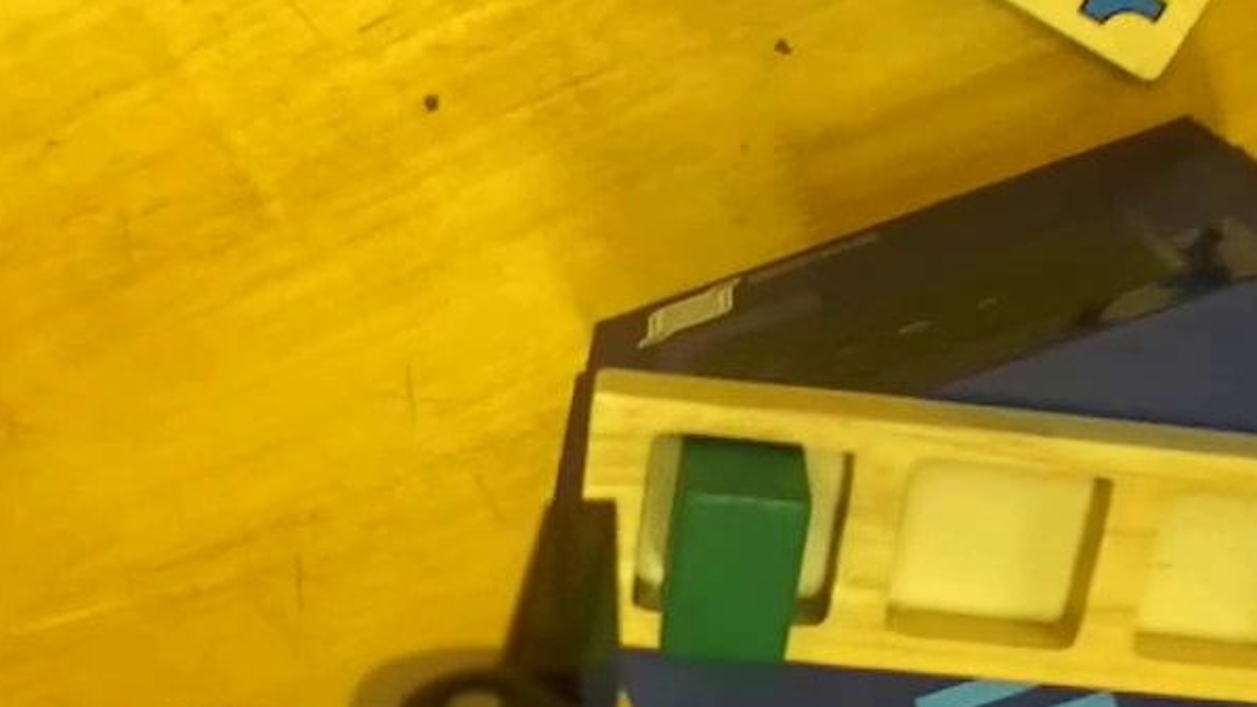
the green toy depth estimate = 28.2cm
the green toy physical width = 2.5cm
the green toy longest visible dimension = 4.2cm
